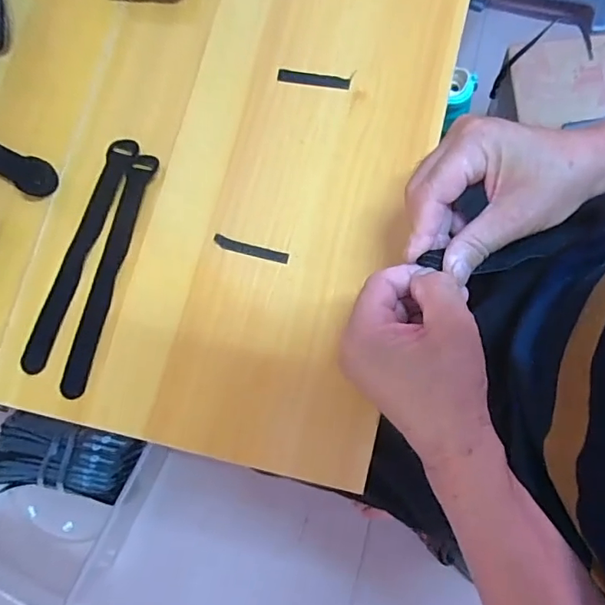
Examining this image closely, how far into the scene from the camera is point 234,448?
14.81 inches

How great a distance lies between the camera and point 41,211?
0.448m

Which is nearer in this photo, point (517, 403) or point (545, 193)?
point (545, 193)

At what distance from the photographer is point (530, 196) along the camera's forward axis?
11.12 inches

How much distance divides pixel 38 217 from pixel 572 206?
40.6cm

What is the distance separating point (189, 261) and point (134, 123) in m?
0.131

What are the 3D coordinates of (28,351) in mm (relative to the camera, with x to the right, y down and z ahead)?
(-207, 38, 424)

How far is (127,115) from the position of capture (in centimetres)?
45.1

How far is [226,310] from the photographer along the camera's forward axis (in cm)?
40.5

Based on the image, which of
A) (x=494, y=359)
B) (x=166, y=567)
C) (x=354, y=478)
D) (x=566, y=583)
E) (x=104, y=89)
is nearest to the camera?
(x=566, y=583)

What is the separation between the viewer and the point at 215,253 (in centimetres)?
41.5

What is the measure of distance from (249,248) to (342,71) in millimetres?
169

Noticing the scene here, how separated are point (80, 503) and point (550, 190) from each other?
90.2 centimetres

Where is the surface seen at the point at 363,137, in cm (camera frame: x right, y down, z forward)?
(5.2, -13.4, 41.2)

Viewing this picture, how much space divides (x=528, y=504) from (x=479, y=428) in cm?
6.0

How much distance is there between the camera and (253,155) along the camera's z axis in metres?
0.426

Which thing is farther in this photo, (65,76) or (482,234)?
(65,76)

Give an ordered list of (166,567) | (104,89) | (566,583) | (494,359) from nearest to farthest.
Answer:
(566,583), (494,359), (104,89), (166,567)

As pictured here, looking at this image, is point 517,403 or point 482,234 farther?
point 517,403

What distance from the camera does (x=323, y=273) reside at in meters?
0.398

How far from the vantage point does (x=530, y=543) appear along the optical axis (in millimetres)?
250

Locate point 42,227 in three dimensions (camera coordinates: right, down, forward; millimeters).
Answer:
(-206, -61, 446)

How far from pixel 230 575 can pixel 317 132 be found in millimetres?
707
